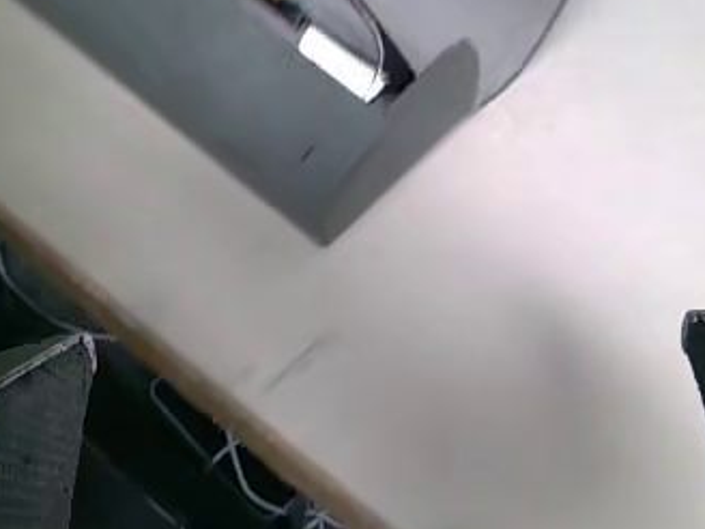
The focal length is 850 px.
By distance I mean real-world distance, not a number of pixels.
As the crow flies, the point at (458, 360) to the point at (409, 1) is 104 mm.
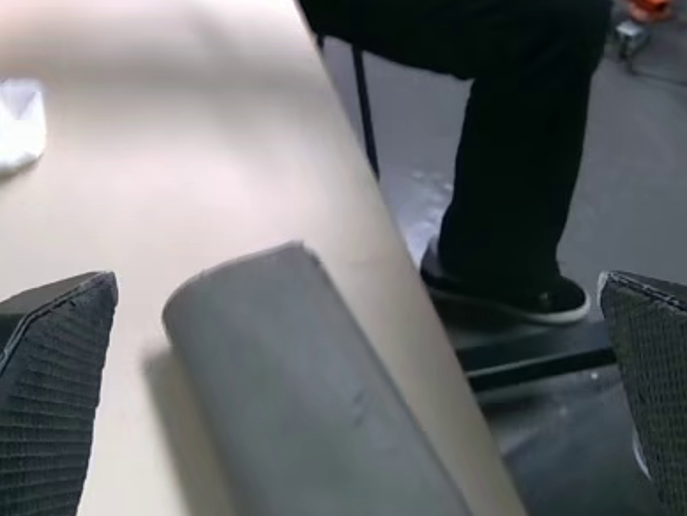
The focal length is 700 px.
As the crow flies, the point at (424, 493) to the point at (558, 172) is 831 mm.
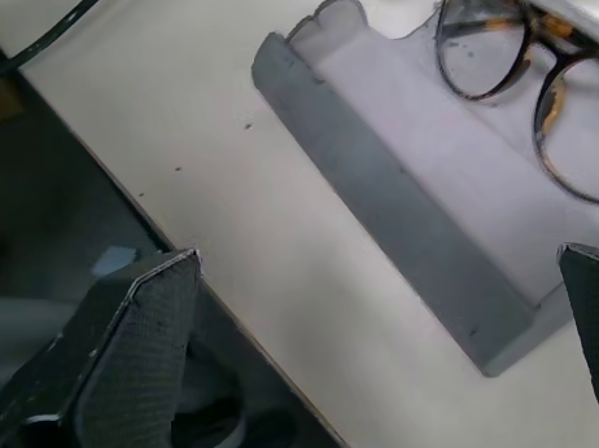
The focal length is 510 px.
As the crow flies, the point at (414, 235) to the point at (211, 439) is 585 mm.
